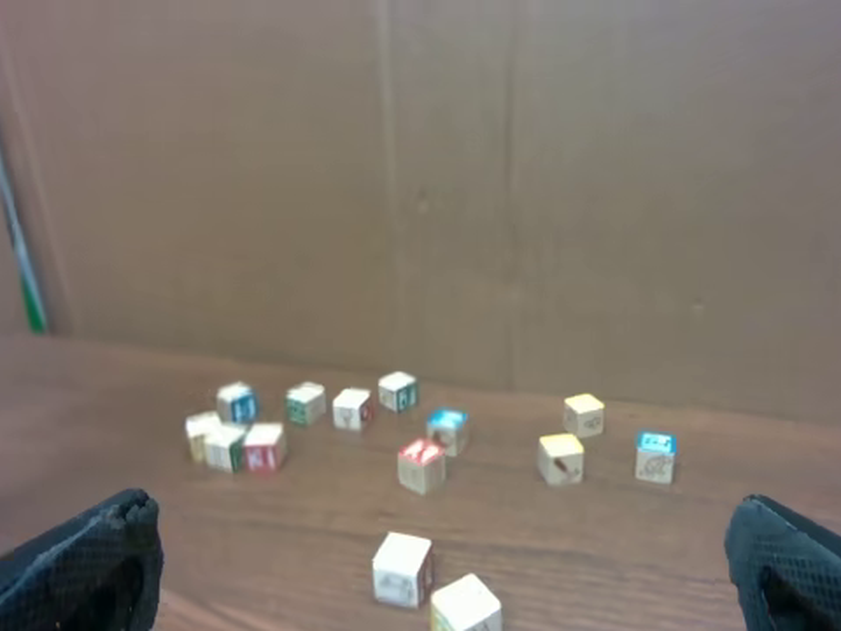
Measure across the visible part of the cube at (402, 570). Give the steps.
Real span ≈ 4.0 cm
Edge pixels: (371, 564), (431, 576)
Span in pixels = √((431 - 371)² + (576 - 564)²) = 61 px
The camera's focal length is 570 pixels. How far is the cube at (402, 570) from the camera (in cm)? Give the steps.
Distance = focal length · real span / span in pixels = 570 · 4.0 / 61 = 37.4 cm
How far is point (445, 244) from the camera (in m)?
0.650
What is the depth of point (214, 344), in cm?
84.5
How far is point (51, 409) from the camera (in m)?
0.661
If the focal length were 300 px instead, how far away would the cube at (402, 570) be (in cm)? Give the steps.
Distance = focal length · real span / span in pixels = 300 · 4.0 / 61 = 19.7 cm
